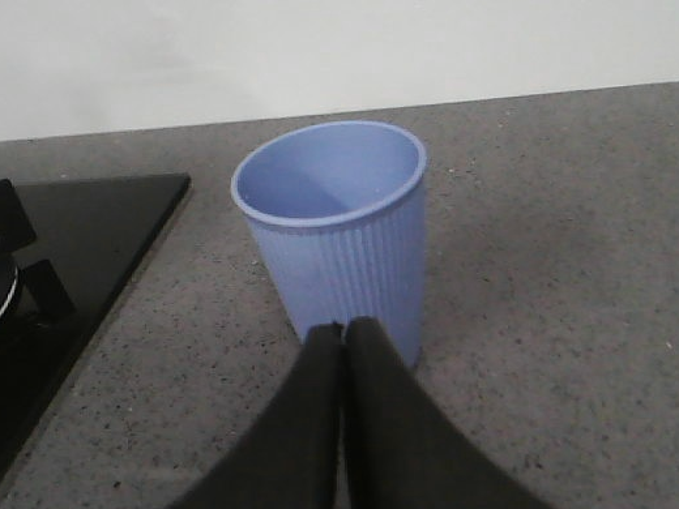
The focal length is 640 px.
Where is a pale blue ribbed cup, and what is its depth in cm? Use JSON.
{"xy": [331, 196], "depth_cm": 31.2}
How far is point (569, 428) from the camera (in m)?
0.26
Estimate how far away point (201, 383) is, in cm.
31.8
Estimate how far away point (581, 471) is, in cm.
24.8
